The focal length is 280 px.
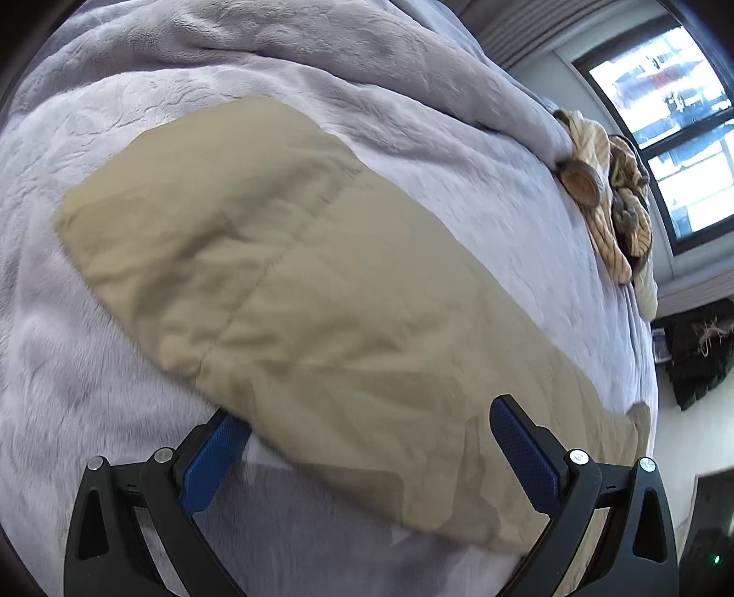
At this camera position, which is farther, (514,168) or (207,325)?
(514,168)

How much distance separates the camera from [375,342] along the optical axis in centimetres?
12.1

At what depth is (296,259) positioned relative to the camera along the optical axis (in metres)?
0.117

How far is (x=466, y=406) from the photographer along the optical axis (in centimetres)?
13.4

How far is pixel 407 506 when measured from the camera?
0.112m

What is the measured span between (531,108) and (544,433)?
45.5 cm

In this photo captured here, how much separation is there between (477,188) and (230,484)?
0.915ft

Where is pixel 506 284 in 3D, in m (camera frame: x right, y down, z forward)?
(0.106, -0.023, 0.200)

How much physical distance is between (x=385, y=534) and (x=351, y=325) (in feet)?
0.344

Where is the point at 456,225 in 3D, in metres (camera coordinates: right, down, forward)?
(0.064, -0.065, 0.193)

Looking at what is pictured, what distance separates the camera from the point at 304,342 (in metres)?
0.109

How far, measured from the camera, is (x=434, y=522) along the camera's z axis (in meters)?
0.115

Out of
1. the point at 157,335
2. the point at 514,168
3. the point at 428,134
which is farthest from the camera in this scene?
the point at 514,168

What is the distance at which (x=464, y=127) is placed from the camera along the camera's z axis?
0.255 m

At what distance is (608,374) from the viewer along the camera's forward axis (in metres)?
0.303

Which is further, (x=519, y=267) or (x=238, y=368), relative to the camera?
(x=519, y=267)

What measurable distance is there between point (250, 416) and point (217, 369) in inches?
0.84
